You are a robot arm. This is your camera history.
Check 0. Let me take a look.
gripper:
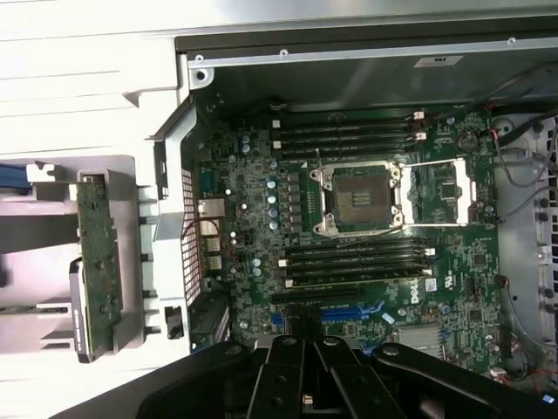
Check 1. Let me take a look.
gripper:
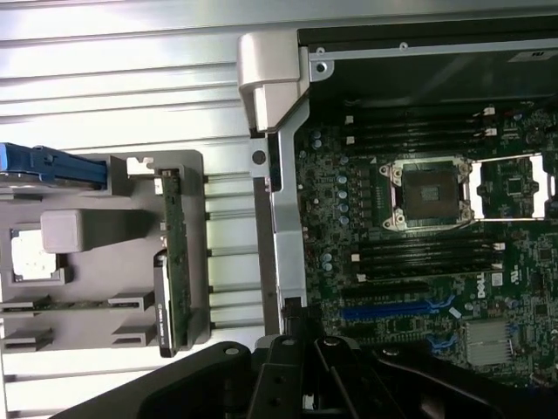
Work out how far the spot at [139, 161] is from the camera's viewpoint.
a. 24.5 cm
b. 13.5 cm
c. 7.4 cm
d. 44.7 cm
a
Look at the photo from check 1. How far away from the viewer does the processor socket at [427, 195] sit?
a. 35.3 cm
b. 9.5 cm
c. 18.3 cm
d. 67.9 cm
a
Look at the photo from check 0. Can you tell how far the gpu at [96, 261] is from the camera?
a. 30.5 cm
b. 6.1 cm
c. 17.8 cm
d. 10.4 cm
a
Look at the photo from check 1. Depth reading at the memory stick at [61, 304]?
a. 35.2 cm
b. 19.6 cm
a
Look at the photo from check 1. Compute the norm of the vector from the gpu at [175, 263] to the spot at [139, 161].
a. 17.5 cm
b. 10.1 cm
b
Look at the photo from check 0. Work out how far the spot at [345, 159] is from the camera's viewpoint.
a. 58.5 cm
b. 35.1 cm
b
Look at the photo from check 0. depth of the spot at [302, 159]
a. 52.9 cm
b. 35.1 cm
b
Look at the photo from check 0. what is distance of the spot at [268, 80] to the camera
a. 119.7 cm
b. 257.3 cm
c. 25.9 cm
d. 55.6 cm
c
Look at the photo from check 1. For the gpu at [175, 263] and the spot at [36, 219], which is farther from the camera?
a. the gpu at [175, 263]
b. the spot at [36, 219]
b
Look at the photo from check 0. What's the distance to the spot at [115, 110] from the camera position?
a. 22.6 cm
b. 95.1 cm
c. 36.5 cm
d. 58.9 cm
c
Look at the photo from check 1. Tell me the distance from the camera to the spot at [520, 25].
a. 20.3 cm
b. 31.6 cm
a
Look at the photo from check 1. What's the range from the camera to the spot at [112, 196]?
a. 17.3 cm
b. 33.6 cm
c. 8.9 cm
b
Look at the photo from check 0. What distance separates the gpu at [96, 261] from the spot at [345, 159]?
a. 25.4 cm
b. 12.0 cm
a
